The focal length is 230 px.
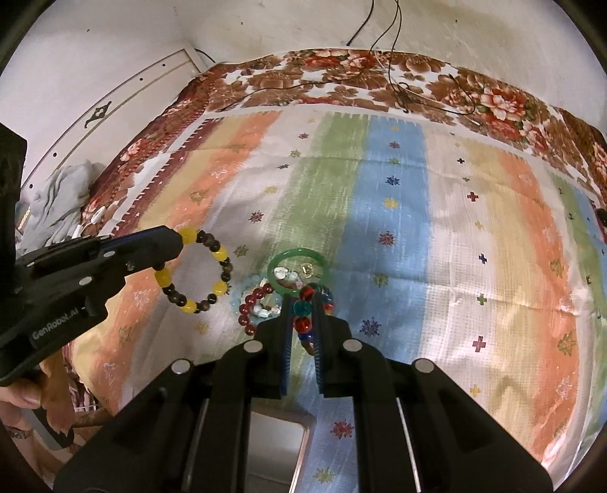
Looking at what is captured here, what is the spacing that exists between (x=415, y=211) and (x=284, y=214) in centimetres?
19.4

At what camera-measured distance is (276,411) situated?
0.179 meters

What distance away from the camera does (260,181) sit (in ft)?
1.282

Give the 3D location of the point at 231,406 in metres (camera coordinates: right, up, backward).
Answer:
(-0.020, -0.044, -0.051)

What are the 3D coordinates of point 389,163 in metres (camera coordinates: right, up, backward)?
(0.151, 0.145, -0.375)

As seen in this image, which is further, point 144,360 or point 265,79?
point 265,79

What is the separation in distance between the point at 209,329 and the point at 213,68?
3.712 feet

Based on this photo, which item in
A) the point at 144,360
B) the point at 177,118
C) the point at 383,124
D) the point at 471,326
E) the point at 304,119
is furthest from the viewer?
the point at 177,118

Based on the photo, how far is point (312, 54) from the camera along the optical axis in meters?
0.698

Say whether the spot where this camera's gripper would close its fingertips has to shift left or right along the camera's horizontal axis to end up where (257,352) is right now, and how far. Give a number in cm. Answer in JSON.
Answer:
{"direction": "left", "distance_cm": 1.7}

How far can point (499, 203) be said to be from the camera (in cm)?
29.1

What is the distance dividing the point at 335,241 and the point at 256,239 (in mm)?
110

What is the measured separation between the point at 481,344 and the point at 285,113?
2.009 feet

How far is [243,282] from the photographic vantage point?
0.291 meters

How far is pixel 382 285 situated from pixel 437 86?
0.695 metres

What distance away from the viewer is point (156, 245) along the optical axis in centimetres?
11.6

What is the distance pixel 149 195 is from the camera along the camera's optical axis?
1.440 feet

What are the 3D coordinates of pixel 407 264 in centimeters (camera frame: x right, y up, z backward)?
(12.9, -2.3, -26.9)

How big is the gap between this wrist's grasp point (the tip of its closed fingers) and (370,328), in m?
0.141

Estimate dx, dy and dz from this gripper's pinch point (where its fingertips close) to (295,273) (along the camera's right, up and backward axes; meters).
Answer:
(-0.011, 0.003, -0.155)

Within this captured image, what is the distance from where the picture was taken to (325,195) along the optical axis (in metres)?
0.351

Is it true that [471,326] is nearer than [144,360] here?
Yes

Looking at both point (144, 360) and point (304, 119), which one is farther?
point (304, 119)

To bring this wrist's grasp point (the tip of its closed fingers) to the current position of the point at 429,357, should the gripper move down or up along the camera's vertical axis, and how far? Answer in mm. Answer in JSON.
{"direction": "down", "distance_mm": 85}

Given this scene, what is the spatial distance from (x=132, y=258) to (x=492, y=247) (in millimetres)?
396

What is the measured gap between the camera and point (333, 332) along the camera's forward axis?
0.293 feet

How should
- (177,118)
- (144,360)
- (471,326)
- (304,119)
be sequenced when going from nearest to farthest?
(471,326), (144,360), (304,119), (177,118)
